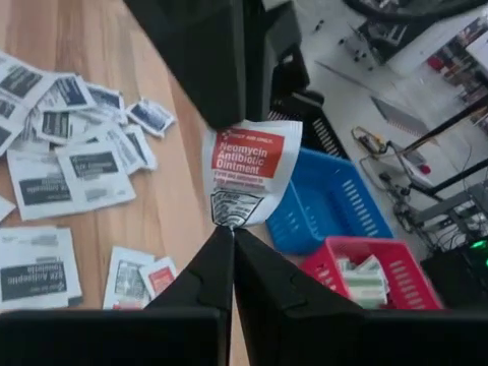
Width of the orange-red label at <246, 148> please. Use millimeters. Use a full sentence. The span of the orange-red label at <246, 148> from edge to edge is 15 mm.
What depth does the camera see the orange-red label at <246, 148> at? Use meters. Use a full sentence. Relative to the camera, the orange-red label at <246, 148> sits at a depth of 0.112 m.
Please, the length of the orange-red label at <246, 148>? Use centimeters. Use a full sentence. The estimate for the length of the orange-red label at <246, 148> is 2.2 cm.
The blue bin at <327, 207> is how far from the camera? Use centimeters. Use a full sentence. The blue bin at <327, 207> has a depth from the camera of 43.4 cm.
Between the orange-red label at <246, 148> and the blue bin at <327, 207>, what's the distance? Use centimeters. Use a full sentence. The direct distance between the orange-red label at <246, 148> and the blue bin at <327, 207> works out to 35.8 cm.
